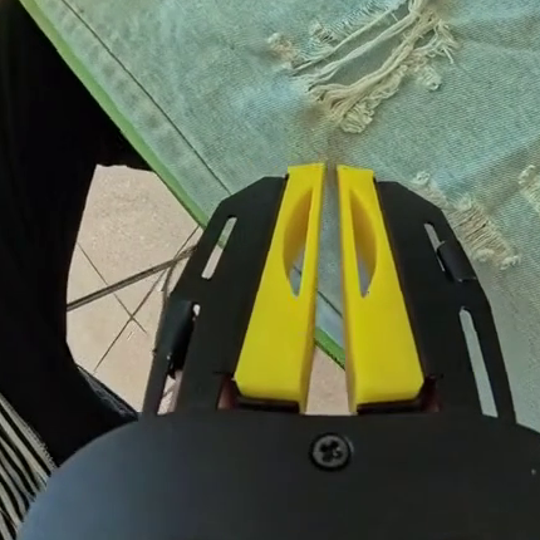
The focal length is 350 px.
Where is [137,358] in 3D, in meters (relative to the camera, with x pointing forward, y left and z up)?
(1.154, 0.441, -0.305)

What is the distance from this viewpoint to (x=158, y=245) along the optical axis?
1.01 meters

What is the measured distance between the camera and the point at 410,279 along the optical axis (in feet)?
0.26

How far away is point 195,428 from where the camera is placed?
57mm

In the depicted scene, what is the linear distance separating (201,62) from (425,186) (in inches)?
5.80

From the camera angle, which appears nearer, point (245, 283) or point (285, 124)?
point (245, 283)

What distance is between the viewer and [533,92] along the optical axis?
0.13 meters

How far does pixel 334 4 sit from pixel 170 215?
88.7cm

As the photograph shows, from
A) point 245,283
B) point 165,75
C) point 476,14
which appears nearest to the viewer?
point 245,283

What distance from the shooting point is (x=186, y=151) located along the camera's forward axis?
0.20m

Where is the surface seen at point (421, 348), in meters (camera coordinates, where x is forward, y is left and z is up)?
(0.068, -0.030, -0.017)

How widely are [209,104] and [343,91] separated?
7.9cm

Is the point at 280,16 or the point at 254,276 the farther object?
the point at 280,16

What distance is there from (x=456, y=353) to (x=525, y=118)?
14.3cm

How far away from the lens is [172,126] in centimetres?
19.5

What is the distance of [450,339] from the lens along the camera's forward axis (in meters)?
0.07

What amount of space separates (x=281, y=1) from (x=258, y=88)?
0.05m

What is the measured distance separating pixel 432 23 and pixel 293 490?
195mm

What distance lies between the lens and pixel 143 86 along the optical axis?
7.75 inches

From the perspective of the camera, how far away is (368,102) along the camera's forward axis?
0.16m

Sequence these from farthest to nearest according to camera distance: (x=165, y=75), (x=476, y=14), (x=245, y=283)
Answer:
1. (x=165, y=75)
2. (x=476, y=14)
3. (x=245, y=283)

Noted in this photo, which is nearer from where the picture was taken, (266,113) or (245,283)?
(245,283)

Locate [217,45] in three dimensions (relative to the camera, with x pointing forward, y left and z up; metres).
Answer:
(0.178, 0.035, 0.127)
